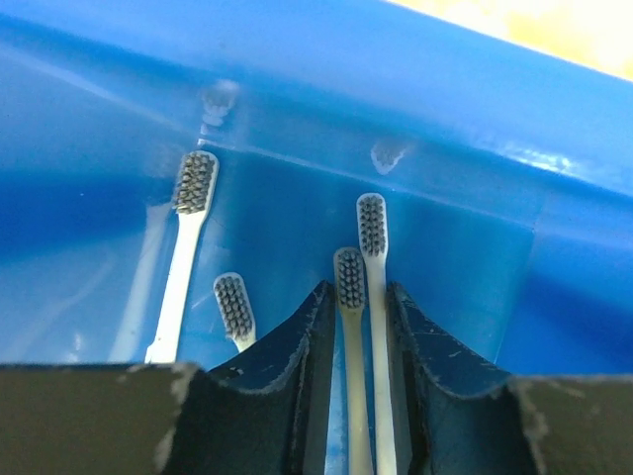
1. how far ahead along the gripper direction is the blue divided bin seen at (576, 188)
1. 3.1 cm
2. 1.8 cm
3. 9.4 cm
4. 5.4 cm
1.
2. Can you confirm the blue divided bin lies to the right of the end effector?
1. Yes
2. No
1.
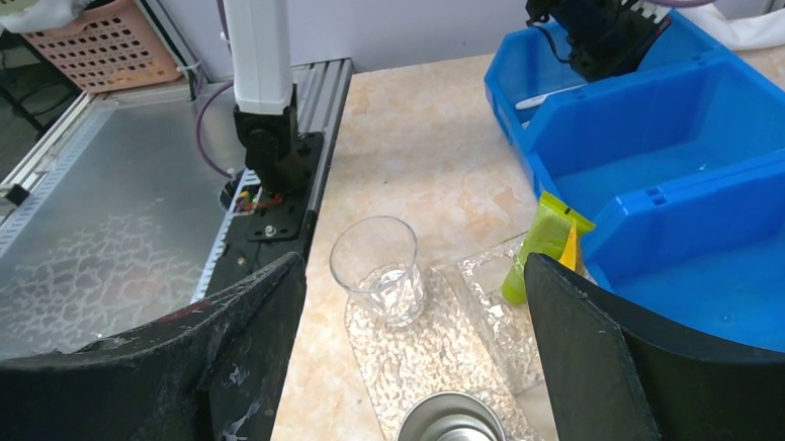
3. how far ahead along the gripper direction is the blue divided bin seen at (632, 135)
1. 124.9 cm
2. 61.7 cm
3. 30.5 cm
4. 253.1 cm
3.
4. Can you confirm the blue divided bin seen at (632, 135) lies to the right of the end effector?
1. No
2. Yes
2.
